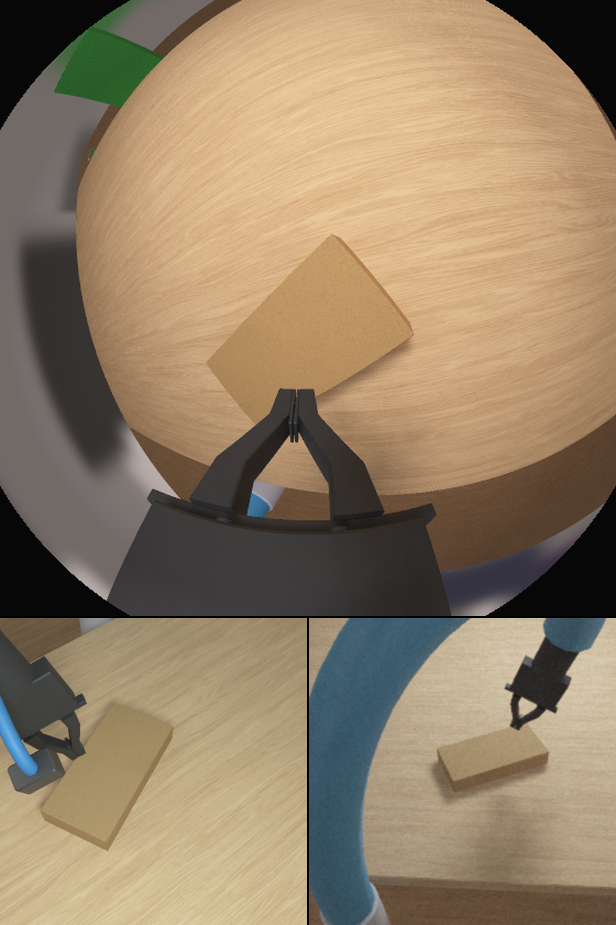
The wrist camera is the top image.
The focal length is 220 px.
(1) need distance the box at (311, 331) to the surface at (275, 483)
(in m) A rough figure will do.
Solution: 0.33
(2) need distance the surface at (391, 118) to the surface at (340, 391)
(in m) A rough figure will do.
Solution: 0.29
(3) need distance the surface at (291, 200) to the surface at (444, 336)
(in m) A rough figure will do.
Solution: 0.20
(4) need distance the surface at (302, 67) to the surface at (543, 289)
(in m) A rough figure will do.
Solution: 0.37
